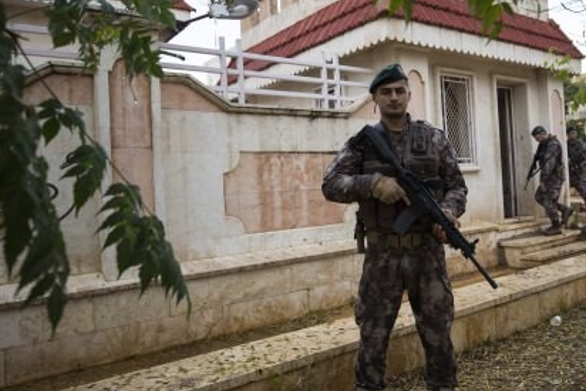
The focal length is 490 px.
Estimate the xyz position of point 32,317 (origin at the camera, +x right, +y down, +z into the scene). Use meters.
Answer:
(-2.09, 0.98, 4.39)

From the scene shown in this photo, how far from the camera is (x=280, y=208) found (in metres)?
5.87

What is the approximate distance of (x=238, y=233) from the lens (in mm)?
5577

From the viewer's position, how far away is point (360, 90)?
7.42m

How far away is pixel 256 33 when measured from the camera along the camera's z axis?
10.8 m

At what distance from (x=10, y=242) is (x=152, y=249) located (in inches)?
18.9

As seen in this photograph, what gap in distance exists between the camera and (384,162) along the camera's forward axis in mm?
3003

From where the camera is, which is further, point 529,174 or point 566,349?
point 529,174

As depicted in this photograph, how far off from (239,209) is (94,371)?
2.03 m

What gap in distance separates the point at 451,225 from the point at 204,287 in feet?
9.62

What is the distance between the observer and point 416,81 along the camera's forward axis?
7.21 metres

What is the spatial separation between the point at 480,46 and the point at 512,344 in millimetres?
4952

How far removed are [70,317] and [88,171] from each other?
11.5 feet

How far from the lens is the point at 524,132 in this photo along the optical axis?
8.96 meters

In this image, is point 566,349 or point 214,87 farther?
point 214,87

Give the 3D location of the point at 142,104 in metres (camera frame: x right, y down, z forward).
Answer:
(-1.42, -0.89, 4.96)

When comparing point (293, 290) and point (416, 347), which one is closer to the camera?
point (416, 347)

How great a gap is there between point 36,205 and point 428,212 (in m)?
2.28

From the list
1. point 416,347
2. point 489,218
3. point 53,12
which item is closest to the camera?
point 53,12

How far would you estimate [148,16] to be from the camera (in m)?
1.82

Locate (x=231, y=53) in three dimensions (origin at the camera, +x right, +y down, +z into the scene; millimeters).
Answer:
(-668, -1605, 5590)

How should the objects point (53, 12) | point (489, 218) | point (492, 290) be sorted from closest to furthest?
point (53, 12) < point (492, 290) < point (489, 218)

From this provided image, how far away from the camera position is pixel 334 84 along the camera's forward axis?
21.6 ft
